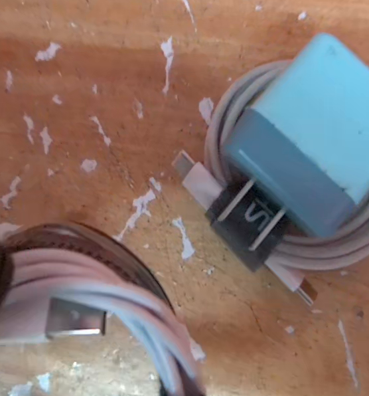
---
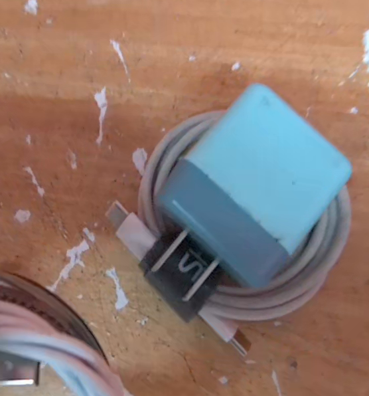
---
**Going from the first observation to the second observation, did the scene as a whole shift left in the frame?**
yes

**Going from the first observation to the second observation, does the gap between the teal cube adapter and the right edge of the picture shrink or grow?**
grow

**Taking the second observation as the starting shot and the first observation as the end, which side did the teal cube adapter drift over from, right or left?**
left

